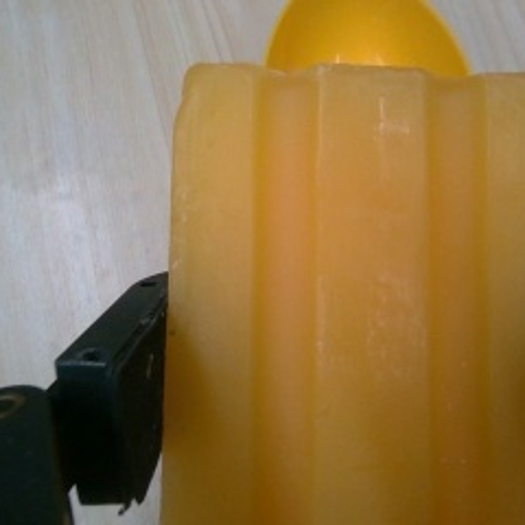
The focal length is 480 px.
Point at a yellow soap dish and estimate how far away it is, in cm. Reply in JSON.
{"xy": [366, 33], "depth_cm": 17.2}
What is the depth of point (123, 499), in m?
0.07
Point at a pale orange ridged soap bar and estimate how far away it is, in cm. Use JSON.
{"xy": [364, 296], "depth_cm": 7.4}
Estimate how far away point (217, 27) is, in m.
0.22
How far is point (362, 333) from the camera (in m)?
0.07
